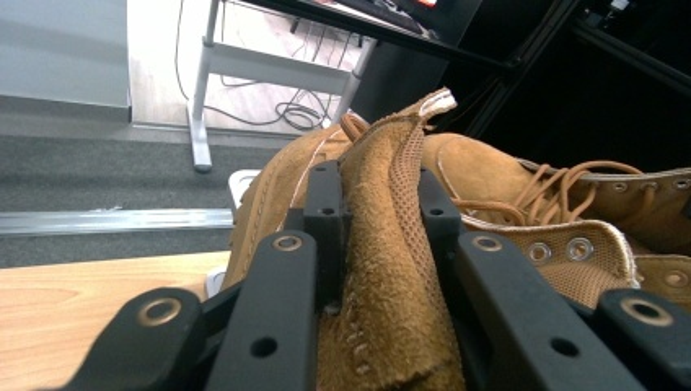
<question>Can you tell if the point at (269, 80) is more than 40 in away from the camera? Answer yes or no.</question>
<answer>yes</answer>
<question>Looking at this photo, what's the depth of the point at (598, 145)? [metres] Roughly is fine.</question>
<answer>Approximately 1.17 m.</answer>
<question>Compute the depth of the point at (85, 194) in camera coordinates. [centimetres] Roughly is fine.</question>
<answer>That's 117 cm.</answer>
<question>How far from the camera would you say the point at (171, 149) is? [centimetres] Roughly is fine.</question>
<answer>Depth: 148 cm.</answer>
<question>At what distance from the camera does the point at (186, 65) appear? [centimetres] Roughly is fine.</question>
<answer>I'd estimate 189 cm.</answer>
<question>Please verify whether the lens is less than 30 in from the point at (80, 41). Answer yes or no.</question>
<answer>no</answer>
